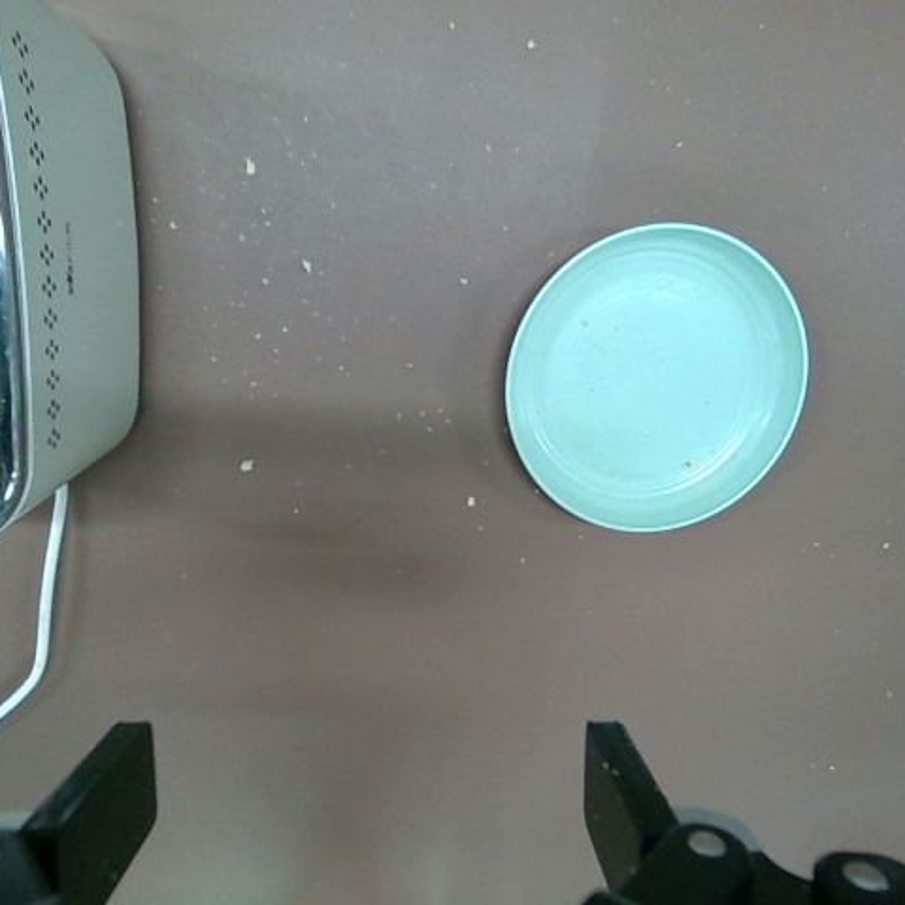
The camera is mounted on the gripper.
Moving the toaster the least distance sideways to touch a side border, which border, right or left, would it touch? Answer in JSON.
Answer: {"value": "left"}
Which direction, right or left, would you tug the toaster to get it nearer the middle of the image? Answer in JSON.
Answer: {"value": "right"}
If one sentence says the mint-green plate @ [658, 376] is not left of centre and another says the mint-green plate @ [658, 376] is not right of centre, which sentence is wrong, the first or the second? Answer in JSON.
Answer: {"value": "the second"}
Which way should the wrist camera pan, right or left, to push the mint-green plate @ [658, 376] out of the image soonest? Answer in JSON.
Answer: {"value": "left"}
